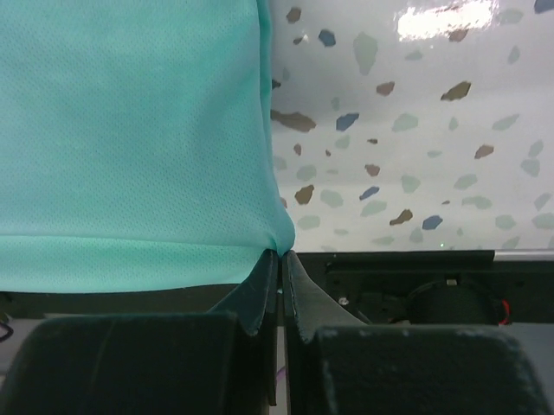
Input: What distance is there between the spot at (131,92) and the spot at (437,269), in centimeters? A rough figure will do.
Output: 25 cm
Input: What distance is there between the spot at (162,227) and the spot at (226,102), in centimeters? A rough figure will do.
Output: 6 cm
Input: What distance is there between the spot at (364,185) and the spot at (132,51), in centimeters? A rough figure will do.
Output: 16 cm
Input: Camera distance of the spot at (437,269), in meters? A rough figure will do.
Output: 0.27 m from the camera.
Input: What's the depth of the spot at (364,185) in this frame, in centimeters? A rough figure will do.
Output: 24 cm or so.
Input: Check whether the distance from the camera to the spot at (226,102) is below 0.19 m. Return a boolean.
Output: true
